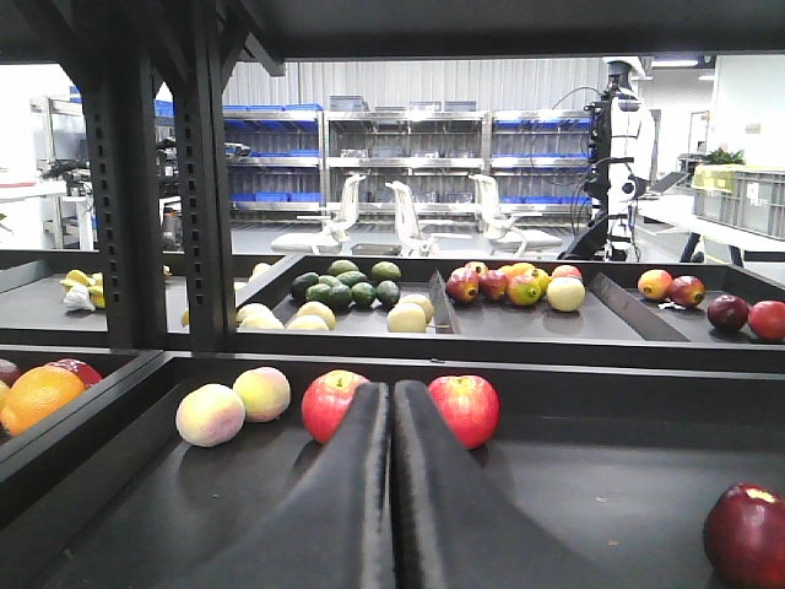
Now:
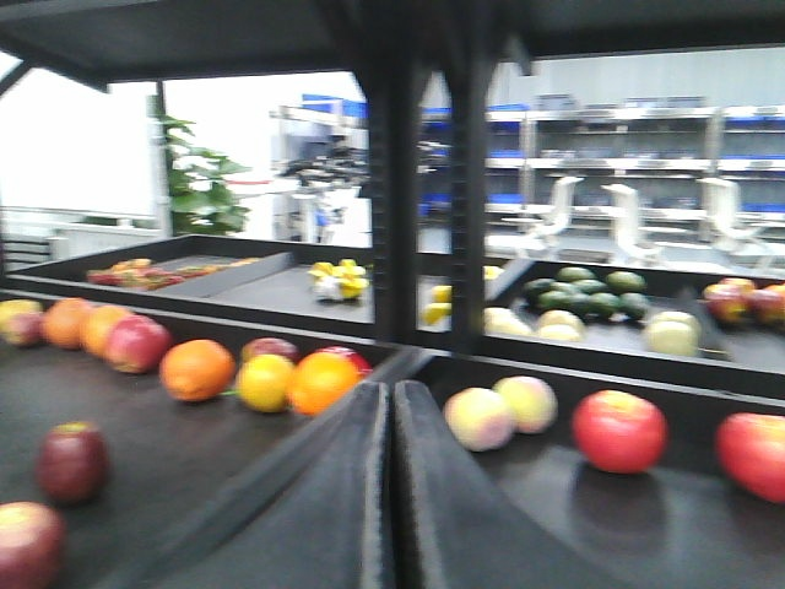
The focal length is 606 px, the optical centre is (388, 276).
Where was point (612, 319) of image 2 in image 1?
[371, 306]
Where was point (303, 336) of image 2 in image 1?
[29, 352]
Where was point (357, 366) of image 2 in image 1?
[84, 377]
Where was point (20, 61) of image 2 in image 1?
out of view
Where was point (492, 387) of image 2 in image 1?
[233, 381]
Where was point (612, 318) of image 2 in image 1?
[372, 305]
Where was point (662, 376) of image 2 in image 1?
[391, 352]
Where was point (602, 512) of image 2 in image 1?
hidden
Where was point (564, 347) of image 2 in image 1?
[308, 336]
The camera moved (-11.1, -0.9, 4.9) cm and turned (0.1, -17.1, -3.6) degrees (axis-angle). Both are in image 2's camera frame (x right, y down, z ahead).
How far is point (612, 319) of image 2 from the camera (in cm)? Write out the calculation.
Same point in image 1: (371, 306)
Lens distortion: small
Without the rotation = (371, 306) rotated by (-0.1, 17.1, 3.6) degrees = (554, 313)
Disparity in x = 554 − 612 = -58 px
Pixels from centre = 554 − 388 = 166 px
Depth = (focal length × move right − pixels from centre × move ahead) / disparity = (606 × (-11.1) − 166 × 4.9) / (-58) = (-6726.6 − 813.4) / (-58) = -7540 / (-58) = 130.0 cm
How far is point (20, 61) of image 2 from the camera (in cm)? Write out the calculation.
Same point in image 1: out of view, so can't triangulate
Depth ≈ 145.0 cm
